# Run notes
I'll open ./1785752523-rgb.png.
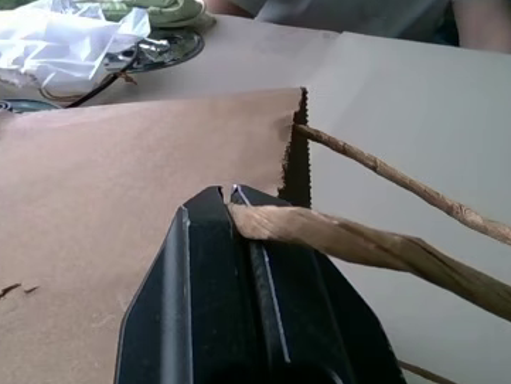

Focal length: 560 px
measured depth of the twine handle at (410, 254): 76 mm
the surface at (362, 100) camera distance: 532 mm
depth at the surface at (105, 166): 171 mm
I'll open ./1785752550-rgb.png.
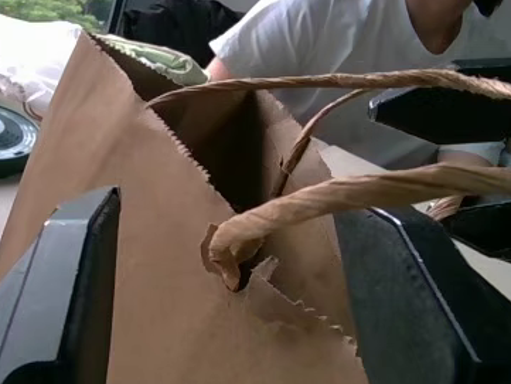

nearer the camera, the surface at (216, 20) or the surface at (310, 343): The surface at (310, 343)
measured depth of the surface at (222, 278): 110 mm
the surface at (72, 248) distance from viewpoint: 73 mm
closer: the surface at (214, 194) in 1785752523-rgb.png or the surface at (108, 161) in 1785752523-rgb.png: The surface at (214, 194) in 1785752523-rgb.png
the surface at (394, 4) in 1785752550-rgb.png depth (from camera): 867 mm
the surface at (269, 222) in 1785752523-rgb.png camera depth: 74 mm
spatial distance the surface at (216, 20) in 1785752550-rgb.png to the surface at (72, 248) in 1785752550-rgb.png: 938 mm
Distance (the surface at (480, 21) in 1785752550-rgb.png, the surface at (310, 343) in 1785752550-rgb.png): 904 mm
